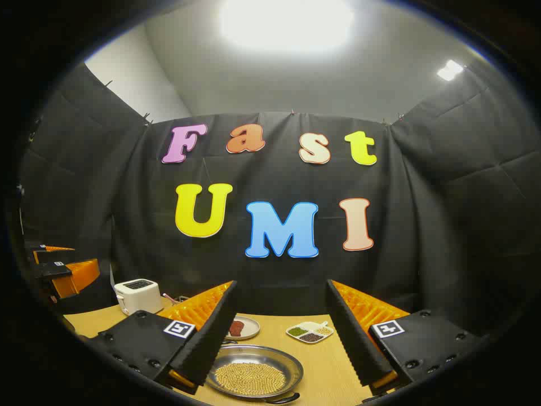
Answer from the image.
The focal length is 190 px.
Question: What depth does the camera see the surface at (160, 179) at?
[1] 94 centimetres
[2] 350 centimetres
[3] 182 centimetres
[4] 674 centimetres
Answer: [1]

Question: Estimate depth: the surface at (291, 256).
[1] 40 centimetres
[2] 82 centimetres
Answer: [2]

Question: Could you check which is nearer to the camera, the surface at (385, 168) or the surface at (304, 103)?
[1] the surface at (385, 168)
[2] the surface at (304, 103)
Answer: [1]

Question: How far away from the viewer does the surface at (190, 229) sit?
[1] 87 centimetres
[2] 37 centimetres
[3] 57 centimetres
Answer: [1]

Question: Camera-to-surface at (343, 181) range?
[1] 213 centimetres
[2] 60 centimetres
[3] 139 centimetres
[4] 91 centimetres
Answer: [4]

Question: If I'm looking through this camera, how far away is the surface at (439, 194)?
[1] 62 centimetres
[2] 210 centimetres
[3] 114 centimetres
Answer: [1]

